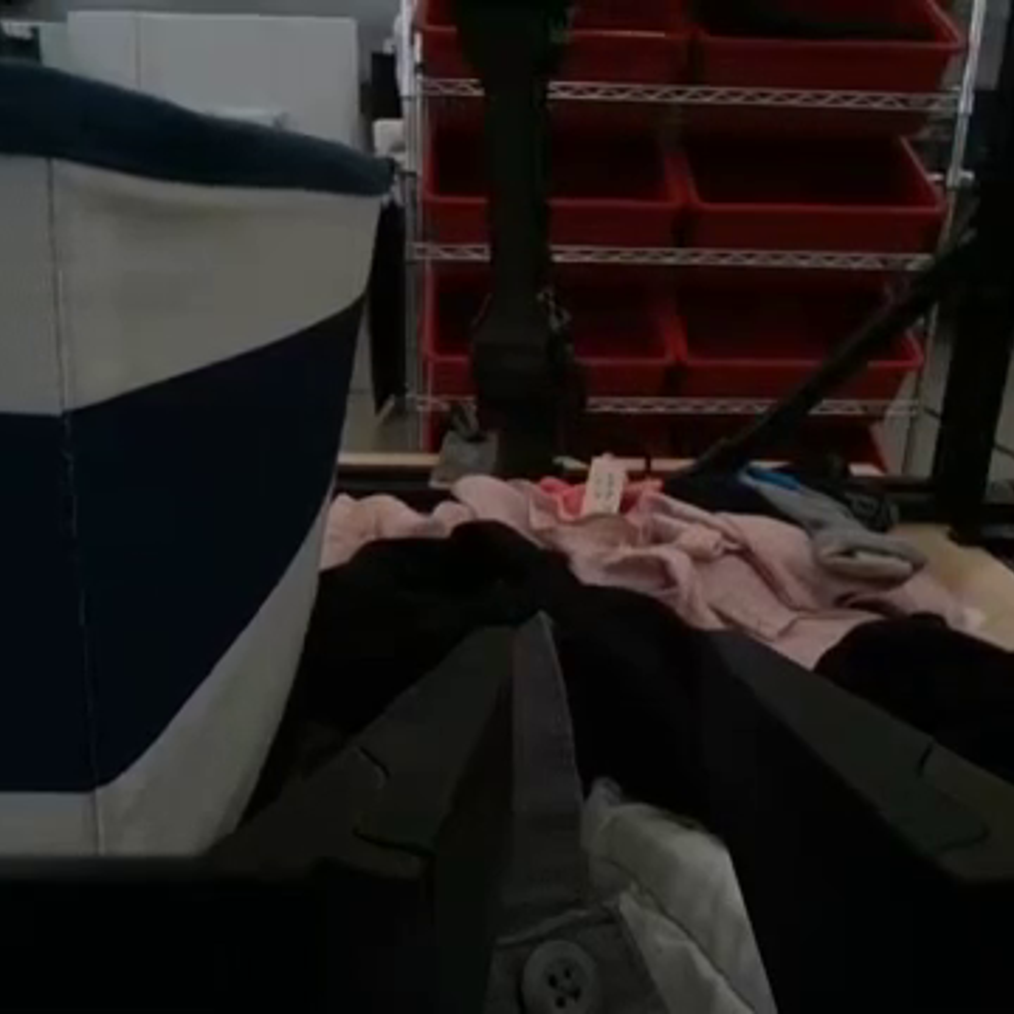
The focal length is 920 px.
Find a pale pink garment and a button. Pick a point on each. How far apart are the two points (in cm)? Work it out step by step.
Pale pink garment: at (728, 564), depth ≈ 51.3 cm
Button: at (559, 973), depth ≈ 18.2 cm
Difference in the image plane ≈ 12.1 cm
Depth difference = 51.3 - 18.2 = 33.1 cm
Straight-line distance = sqrt(difference in the image plane^2 + depth difference^2) = sqrt(12.1^2 + 33.1^2) = 35.2 cm
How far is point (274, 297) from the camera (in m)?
0.179
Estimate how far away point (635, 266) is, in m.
2.103
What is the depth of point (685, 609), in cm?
45.8
